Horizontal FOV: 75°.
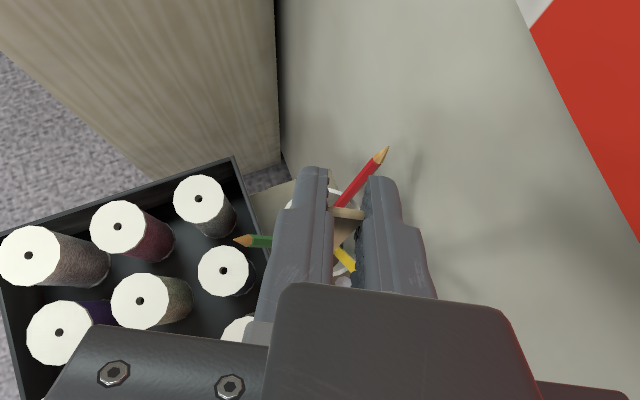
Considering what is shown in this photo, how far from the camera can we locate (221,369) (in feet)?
0.221

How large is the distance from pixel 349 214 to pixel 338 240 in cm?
5.4

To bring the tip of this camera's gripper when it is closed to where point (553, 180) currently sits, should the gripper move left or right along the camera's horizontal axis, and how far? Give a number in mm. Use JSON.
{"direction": "right", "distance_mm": 84}

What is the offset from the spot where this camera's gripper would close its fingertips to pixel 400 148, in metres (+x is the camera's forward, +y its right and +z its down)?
(0.148, 0.050, -0.039)

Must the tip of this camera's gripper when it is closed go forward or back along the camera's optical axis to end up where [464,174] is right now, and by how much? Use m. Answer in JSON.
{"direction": "forward", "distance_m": 0.072}

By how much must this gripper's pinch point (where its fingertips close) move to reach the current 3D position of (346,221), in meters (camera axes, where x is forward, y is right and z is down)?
(-0.014, 0.001, 0.006)

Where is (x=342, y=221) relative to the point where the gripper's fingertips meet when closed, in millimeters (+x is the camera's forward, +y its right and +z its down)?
(-13, -1, 6)

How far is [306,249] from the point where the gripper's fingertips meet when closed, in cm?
5.1

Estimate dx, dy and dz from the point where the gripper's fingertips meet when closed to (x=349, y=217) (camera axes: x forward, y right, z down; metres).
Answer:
(-0.018, 0.002, 0.005)

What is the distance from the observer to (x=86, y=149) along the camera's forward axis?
41.86 inches

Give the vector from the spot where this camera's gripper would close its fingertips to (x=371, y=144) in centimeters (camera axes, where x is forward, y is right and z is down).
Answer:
(20.9, 3.7, -5.0)

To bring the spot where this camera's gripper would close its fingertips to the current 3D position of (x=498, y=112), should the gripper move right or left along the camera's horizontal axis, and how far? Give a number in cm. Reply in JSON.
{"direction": "right", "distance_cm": 7.0}

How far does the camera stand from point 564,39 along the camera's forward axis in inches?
4.86

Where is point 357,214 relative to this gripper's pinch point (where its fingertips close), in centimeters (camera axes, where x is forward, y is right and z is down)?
(-1.7, 0.4, 0.4)

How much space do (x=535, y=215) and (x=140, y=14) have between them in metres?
0.429

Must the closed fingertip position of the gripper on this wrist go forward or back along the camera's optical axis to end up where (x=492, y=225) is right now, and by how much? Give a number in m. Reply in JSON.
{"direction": "forward", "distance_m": 0.062}

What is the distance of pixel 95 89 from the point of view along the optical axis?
1.728 ft

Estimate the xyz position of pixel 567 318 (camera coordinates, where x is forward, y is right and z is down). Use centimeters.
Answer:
(18.7, 11.0, 5.3)

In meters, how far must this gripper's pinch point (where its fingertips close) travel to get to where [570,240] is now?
0.093
